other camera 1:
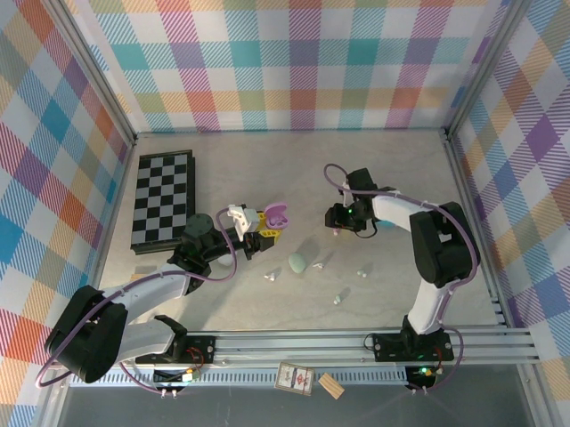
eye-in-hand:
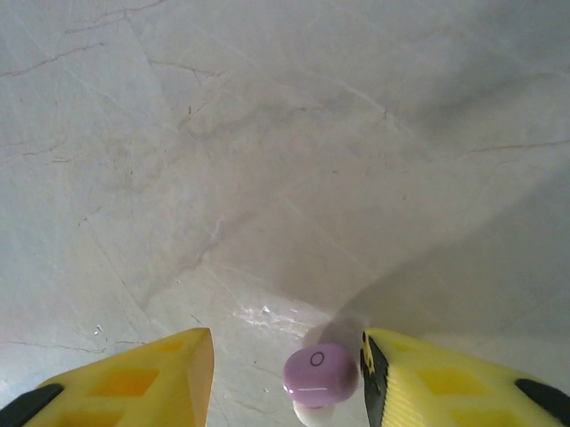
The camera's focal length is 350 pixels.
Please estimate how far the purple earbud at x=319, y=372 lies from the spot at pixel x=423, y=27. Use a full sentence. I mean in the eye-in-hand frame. A string stretched from the purple earbud at x=319, y=372 to the spot at pixel x=423, y=27 would measure 88 mm.
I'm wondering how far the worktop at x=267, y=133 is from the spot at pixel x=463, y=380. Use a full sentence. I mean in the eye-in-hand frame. The vector from the spot at pixel x=463, y=380 to the worktop at x=267, y=133 has a length of 74 mm.
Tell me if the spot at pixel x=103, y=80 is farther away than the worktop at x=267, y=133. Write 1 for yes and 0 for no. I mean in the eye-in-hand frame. 1
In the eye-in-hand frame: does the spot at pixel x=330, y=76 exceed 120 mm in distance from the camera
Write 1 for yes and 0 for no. 0
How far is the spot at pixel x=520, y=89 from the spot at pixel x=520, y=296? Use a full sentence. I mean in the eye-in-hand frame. The actual distance between the spot at pixel x=520, y=89 and the spot at pixel x=520, y=296 is close to 46 mm.
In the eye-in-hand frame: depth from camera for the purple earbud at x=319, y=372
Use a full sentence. Relative to the camera, the purple earbud at x=319, y=372 sits at a depth of 94 mm.
